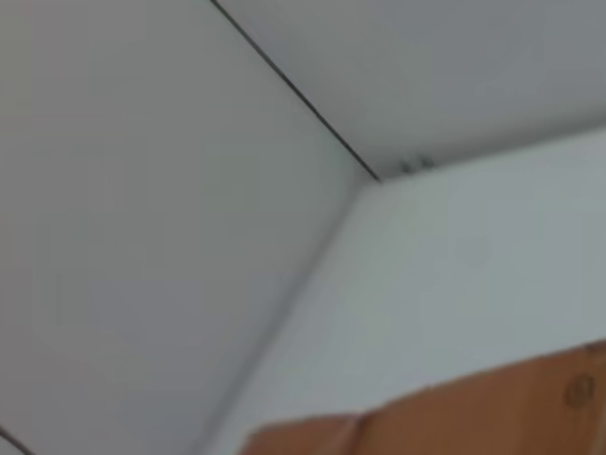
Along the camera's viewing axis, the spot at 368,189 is 106.1 cm out.
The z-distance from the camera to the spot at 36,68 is 87.2 cm.
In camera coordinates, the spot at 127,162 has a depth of 92.0 cm.
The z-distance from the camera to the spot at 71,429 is 88.2 cm.
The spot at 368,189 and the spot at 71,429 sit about 37.2 cm from each other.
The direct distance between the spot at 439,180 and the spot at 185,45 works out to 25.7 cm.
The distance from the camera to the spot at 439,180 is 96.4 cm.
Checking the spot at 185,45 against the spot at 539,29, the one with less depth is the spot at 539,29.
